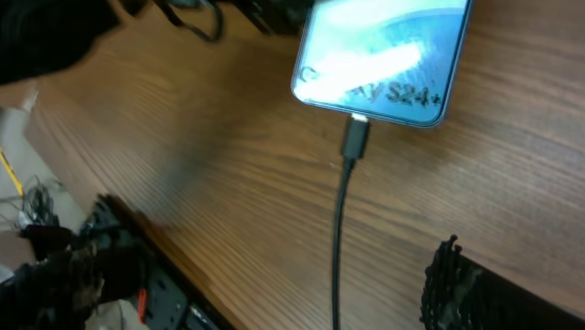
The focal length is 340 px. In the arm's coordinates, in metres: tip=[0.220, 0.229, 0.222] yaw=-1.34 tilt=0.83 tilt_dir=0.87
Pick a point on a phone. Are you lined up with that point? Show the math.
Phone: at (380, 48)
Going straight down, the gripper lands at: (419, 227)
Error right in the picture ~ 0.015 m (measured in the arm's xy plane; from this camera angle, the point appears left of the landing spot)
Error up in the picture ~ 0.094 m
Picture right, in the arm's axes = (cos(yaw), sin(yaw)) = (cos(-1.34), sin(-1.34)) = (0.229, -0.973)
Picture up, in the arm's axes = (-sin(yaw), cos(yaw)) = (0.973, 0.229)
Move = error right * picture right + error up * picture up = 0.015 * (0.229, -0.973) + 0.094 * (0.973, 0.229) = (0.095, 0.007) m
New position = tip + move = (0.220, 0.229) + (0.095, 0.007) = (0.315, 0.236) m
Length of the move = sqrt(0.095**2 + 0.007**2) = 0.095 m
Lined up (within 0.02 m)? 0.095 >= 0.02, so no
